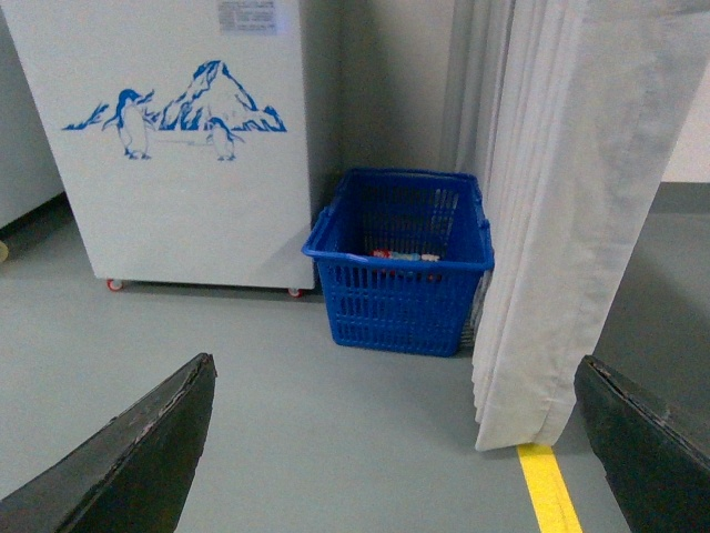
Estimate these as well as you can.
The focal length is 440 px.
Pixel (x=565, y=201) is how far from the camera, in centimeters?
45 centimeters
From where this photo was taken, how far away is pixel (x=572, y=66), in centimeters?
39 centimeters
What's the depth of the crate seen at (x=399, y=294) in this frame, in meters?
0.79 meters
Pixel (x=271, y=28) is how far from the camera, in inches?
28 inches
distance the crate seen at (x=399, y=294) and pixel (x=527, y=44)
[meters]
0.43 meters
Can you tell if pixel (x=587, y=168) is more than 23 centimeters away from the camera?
Yes
